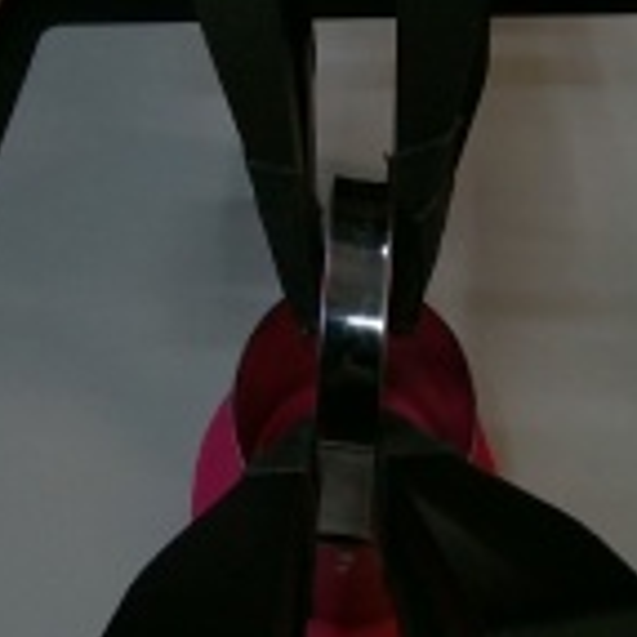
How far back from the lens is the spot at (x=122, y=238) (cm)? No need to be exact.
That's 25 cm.
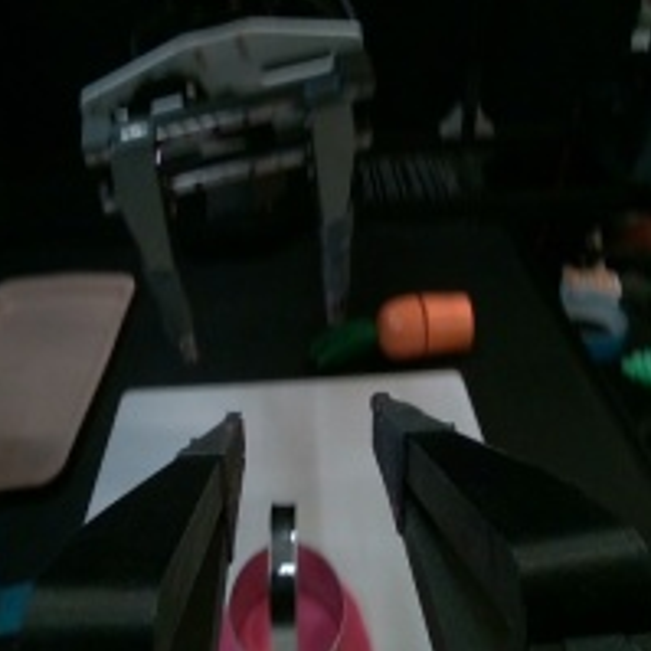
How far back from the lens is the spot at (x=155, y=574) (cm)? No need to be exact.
That's 7 cm.
